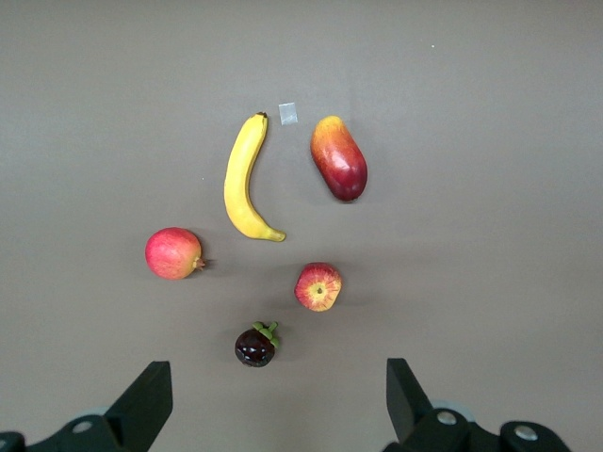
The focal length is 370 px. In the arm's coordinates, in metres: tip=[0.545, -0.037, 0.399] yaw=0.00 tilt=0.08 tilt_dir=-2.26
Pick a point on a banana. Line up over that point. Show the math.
Banana: pixel (241, 212)
Spot straight below the gripper: (311, 230)
Gap right in the picture ≈ -0.101 m
Gap up in the picture ≈ 0.033 m
Picture right, in the arm's axes = (cos(yaw), sin(yaw)) = (cos(0.00), sin(0.00)) = (1.000, 0.000)
Picture up, in the arm's axes = (-sin(yaw), cos(yaw)) = (0.000, 1.000)
Move = gap right × picture right + gap up × picture up = -0.101 × (1.000, 0.000) + 0.033 × (0.000, 1.000) = (-0.101, 0.033) m
Goal = tip + move = (0.545, -0.037) + (-0.101, 0.033) = (0.444, -0.004) m
Distance to move = √((-0.101)² + 0.033²) = 0.106 m
Already lined up (within 0.02 m)? 0.106 ≥ 0.02, so no
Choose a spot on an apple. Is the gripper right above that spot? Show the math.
Apple: pixel (318, 282)
Spot straight below the gripper: (311, 230)
Gap right in the picture ≈ 0.011 m
Gap up in the picture ≈ -0.064 m
Picture right, in the arm's axes = (cos(yaw), sin(yaw)) = (cos(0.00), sin(0.00)) = (1.000, 0.000)
Picture up, in the arm's axes = (-sin(yaw), cos(yaw)) = (0.000, 1.000)
Move = gap right × picture right + gap up × picture up = 0.011 × (1.000, 0.000) + (-0.064) × (0.000, 1.000) = (0.011, -0.064) m
Goal = tip + move = (0.545, -0.037) + (0.011, -0.064) = (0.556, -0.101) m
Distance to move = √(0.011² + (-0.064)²) = 0.065 m
Lined up (within 0.02 m)? 0.065 ≥ 0.02, so no
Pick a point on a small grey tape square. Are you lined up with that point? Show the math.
Small grey tape square: pixel (287, 112)
Spot straight below the gripper: (311, 230)
Gap right in the picture ≈ -0.033 m
Gap up in the picture ≈ 0.177 m
Picture right, in the arm's axes = (cos(yaw), sin(yaw)) = (cos(0.00), sin(0.00)) = (1.000, 0.000)
Picture up, in the arm's axes = (-sin(yaw), cos(yaw)) = (0.000, 1.000)
Move = gap right × picture right + gap up × picture up = -0.033 × (1.000, 0.000) + 0.177 × (0.000, 1.000) = (-0.033, 0.177) m
Goal = tip + move = (0.545, -0.037) + (-0.033, 0.177) = (0.512, 0.140) m
Distance to move = √((-0.033)² + 0.177²) = 0.180 m
Lined up (within 0.02 m)? 0.180 ≥ 0.02, so no
